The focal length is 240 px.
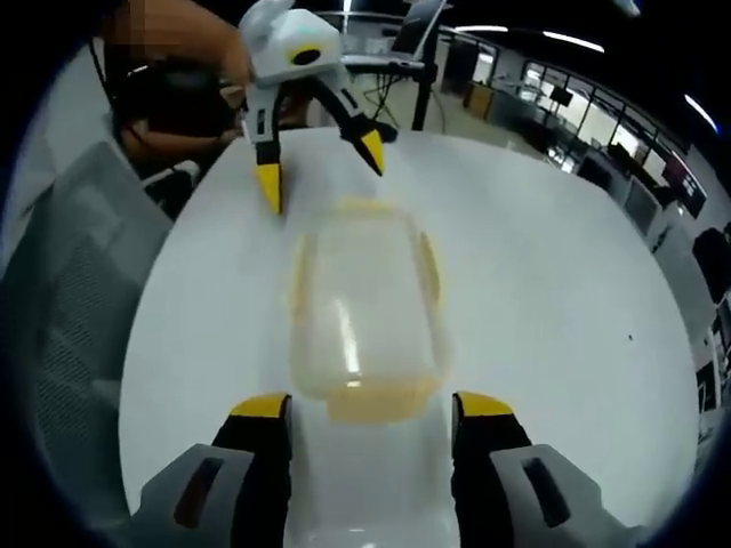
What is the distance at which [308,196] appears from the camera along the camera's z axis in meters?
0.26

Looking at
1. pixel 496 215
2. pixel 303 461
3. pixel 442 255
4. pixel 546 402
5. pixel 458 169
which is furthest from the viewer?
pixel 458 169

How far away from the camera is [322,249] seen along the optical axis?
21.7 centimetres

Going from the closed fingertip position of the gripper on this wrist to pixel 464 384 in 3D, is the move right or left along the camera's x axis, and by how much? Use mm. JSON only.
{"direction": "right", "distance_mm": 57}

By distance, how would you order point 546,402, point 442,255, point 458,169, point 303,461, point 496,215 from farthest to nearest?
1. point 458,169
2. point 496,215
3. point 442,255
4. point 546,402
5. point 303,461

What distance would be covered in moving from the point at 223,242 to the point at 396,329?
18.9 cm

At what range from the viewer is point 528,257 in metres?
0.24

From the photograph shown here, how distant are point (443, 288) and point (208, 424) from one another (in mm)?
217

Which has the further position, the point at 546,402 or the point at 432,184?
the point at 432,184

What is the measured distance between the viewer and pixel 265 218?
9.31 inches

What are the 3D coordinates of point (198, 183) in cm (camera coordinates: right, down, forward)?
(-47.9, -27.4, 51.1)

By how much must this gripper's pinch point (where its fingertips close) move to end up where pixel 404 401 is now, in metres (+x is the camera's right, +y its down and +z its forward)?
(0.012, 0.025, 0.018)

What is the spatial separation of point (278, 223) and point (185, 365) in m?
0.17

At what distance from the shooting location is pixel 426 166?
33.7 cm

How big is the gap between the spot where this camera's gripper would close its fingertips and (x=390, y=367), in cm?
3.2

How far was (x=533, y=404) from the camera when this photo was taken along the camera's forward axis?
0.14 meters

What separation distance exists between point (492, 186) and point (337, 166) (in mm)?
243

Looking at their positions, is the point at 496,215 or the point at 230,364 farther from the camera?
the point at 496,215

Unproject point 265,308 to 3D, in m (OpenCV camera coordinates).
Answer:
(-0.081, 0.022, 0.176)

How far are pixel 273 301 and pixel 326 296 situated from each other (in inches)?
1.69

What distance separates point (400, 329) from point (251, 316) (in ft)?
0.38

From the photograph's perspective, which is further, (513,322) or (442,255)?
(442,255)

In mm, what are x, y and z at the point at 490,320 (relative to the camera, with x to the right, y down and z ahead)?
(104, 34, 188)

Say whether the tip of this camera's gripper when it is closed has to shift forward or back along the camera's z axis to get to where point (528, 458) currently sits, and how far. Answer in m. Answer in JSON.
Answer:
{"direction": "back", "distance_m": 0.084}

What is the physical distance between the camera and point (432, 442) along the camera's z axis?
5.10 inches

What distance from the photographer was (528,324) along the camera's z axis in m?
0.19

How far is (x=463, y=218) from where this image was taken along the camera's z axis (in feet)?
0.87
